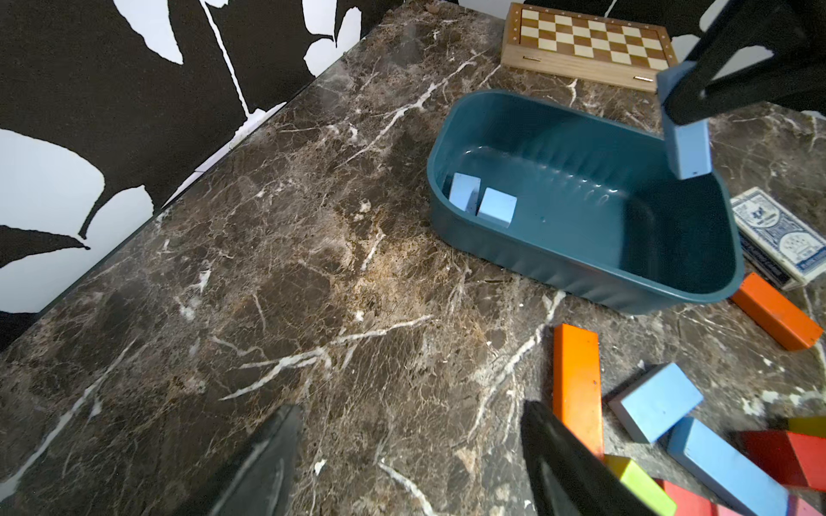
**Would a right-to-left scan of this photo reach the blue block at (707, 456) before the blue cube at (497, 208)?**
Yes

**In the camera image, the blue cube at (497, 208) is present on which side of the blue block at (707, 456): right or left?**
Left

